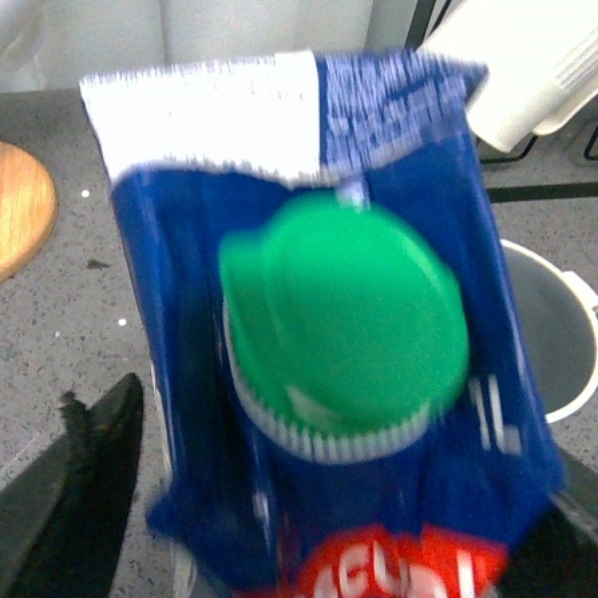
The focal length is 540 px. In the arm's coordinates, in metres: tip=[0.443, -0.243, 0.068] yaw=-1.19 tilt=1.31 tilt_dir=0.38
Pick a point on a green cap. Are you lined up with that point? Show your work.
Green cap: pixel (347, 319)
Where the gripper would land if lowered straight down: (293, 393)
Offset right in the picture ≈ 0.001 m
Offset up in the picture ≈ -0.016 m, after correcting for the viewing angle (in raw pixels, the point is above the landing spot)
Picture right, in the arm's axes = (cos(yaw), sin(yaw)) = (cos(-1.19), sin(-1.19)) = (0.372, -0.928)
Picture up, in the arm's axes = (-sin(yaw), cos(yaw)) = (0.928, 0.372)
Move = offset right × picture right + offset up × picture up = 0.001 × (0.372, -0.928) + (-0.016) × (0.928, 0.372) = (-0.014, -0.007) m
Goal = tip + move = (0.443, -0.243) + (-0.014, -0.007) = (0.429, -0.250) m
Length of the move = √((-0.014)² + (-0.007)²) = 0.016 m
Lined up (within 0.02 m)? 0.016 < 0.02, so yes
